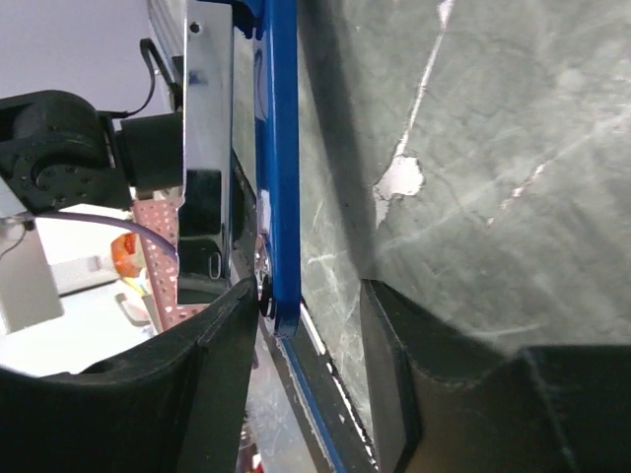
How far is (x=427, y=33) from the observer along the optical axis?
94 mm

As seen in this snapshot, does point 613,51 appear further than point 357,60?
No

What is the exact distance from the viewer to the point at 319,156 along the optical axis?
0.17m

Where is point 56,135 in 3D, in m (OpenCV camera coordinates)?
(-0.181, -0.071, 0.303)

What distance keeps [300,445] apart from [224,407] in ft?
0.86

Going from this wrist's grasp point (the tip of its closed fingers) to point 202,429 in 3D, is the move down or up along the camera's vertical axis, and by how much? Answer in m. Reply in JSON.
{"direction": "down", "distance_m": 0.020}

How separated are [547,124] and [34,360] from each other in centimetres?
364.3

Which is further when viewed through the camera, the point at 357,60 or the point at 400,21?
the point at 357,60

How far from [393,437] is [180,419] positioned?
0.04 m

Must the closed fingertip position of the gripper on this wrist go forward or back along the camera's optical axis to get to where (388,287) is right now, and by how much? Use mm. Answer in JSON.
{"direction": "back", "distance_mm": 19}

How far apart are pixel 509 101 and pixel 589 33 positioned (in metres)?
0.02

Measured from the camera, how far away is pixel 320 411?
258 mm

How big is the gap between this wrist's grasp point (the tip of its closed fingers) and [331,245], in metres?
0.04

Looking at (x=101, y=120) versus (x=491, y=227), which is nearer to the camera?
(x=491, y=227)

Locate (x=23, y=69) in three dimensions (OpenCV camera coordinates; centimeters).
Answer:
(-37.2, -21.3, 55.0)

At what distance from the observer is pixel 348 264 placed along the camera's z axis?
16.9 centimetres

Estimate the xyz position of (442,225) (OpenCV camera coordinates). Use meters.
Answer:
(0.032, -0.003, 0.107)

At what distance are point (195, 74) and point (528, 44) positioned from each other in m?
0.12

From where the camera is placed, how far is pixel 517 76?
0.08 meters

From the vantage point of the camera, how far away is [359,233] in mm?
153

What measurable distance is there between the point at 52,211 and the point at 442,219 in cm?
32.6

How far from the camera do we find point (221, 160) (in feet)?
0.57

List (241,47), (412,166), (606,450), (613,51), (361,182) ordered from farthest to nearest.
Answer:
(241,47)
(361,182)
(412,166)
(613,51)
(606,450)

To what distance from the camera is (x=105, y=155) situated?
13.04 inches

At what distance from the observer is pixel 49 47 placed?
21.41 inches

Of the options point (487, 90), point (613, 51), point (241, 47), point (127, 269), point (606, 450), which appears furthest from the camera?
point (127, 269)

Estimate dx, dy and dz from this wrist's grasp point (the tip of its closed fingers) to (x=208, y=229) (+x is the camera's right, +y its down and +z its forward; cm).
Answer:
(-4.4, -2.1, 3.4)
